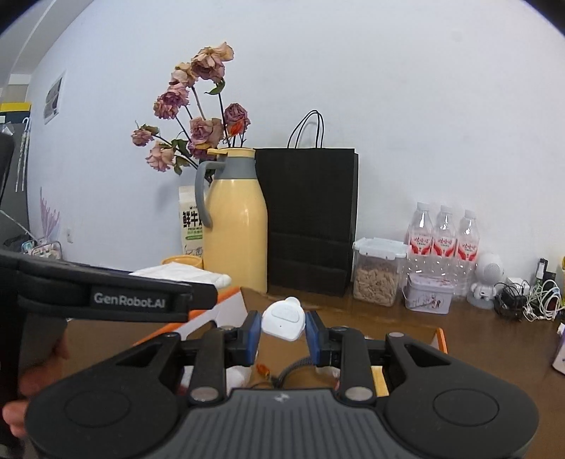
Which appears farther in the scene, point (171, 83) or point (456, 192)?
point (456, 192)

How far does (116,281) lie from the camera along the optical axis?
3.78 inches

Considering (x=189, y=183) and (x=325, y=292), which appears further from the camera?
(x=189, y=183)

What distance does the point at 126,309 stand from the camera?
0.101m

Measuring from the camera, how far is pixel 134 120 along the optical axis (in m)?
0.854

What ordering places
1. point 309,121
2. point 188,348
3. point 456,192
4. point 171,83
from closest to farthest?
1. point 188,348
2. point 171,83
3. point 456,192
4. point 309,121

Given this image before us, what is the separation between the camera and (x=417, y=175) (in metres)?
0.570

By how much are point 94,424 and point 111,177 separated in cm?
125.7

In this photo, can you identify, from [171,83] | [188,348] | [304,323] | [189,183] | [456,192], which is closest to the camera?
[188,348]

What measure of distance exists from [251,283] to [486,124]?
71.3 cm

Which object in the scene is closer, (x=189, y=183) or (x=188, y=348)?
(x=188, y=348)

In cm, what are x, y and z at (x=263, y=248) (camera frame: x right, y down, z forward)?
(-4.1, -1.3, 55.0)

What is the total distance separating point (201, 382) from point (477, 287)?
70.2 centimetres

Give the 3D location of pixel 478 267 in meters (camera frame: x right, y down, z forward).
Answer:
(0.481, 0.031, 0.517)

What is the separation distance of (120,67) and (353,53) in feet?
3.494

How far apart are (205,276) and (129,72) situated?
3.991ft

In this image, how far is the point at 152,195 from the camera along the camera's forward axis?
0.894m

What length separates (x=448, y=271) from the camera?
54.4cm

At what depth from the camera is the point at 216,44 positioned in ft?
2.152

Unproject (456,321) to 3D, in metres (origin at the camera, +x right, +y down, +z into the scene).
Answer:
(0.374, 0.143, 0.464)

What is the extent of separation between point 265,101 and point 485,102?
61.7 centimetres

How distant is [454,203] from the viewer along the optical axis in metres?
0.548

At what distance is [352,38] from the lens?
0.519 m
